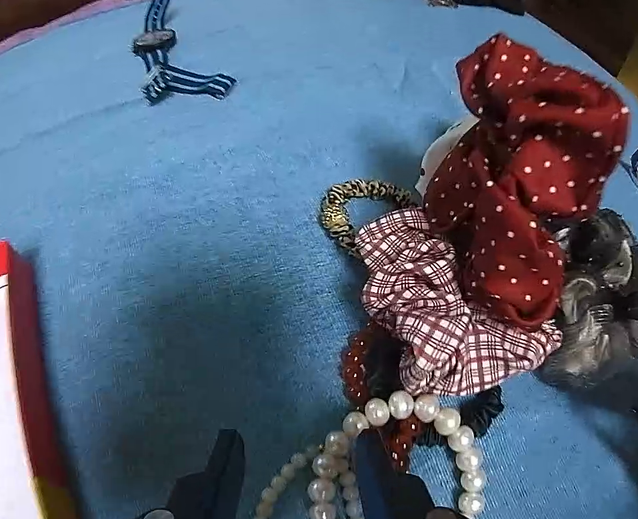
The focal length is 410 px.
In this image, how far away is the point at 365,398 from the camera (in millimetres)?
148

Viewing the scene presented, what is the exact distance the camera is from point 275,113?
0.836 ft

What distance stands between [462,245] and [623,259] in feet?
0.266

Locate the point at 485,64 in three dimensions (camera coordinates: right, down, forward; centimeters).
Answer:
(5.4, -6.6, 11.6)

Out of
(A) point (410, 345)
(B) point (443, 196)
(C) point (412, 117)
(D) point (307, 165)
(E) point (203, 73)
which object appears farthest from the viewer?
(E) point (203, 73)

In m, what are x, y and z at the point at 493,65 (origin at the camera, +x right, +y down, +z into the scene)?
(0.056, -0.065, 0.113)

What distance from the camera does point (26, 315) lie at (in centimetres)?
14.8

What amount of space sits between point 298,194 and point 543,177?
132 mm

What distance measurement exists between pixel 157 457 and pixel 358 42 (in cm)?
34.7

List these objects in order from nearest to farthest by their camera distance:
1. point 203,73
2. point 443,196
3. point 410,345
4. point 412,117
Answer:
point 410,345
point 443,196
point 412,117
point 203,73

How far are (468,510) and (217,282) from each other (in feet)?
0.461

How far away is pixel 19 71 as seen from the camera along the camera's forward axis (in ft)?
1.054

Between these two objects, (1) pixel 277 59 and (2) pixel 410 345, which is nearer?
(2) pixel 410 345

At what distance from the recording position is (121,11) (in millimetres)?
392

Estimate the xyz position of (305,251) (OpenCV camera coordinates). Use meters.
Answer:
(-0.006, -0.004, 0.190)

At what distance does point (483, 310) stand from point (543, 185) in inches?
1.84

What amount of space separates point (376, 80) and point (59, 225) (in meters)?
0.236

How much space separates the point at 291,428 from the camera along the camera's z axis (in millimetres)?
143

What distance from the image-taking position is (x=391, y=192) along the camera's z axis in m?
0.210

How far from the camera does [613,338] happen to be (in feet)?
0.474

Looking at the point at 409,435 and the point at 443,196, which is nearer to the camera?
the point at 409,435

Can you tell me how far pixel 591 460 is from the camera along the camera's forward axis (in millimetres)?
137

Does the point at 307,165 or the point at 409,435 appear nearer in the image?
the point at 409,435
